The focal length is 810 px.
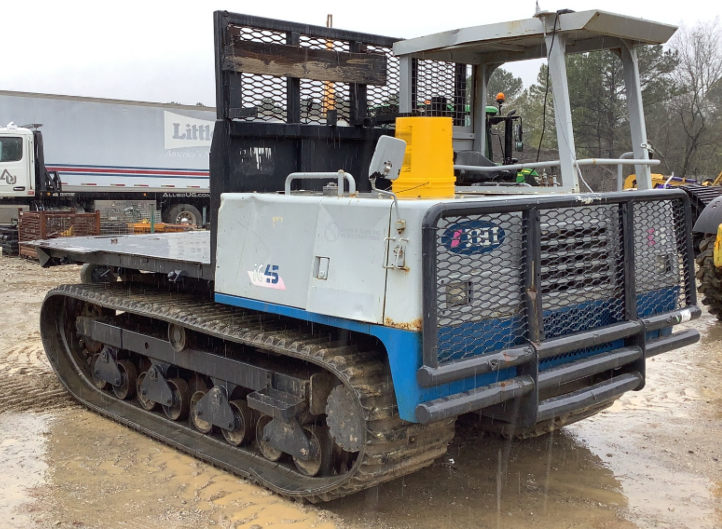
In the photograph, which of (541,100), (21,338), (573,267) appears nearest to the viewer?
(573,267)

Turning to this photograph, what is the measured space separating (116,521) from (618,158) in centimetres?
383

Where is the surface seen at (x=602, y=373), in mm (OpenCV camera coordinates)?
(1416, 642, 4773)

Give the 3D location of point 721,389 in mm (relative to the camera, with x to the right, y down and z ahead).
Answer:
(3137, 1087, 7086)

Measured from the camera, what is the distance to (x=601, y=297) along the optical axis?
14.4 feet

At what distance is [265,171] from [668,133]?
3118 centimetres

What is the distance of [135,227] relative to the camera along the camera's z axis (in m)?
17.7

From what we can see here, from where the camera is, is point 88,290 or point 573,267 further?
point 88,290

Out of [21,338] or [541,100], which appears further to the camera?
[541,100]

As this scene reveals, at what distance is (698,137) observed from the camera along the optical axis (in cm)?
3194

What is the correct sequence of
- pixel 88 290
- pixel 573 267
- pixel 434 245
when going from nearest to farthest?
pixel 434 245, pixel 573 267, pixel 88 290

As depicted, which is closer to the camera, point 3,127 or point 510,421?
point 510,421

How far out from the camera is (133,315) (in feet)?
20.7

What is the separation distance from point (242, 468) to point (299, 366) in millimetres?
708

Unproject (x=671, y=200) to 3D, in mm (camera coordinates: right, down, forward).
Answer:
(1832, -376, 4801)

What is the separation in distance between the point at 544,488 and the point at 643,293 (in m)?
1.28

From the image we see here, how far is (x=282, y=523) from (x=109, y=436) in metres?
2.07

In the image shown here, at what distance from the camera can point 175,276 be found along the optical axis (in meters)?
5.20

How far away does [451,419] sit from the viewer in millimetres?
4129

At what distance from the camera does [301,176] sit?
14.4 ft

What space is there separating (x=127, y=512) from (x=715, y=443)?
389 centimetres

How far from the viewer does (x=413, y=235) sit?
3.60 metres

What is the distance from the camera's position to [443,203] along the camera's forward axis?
3598mm
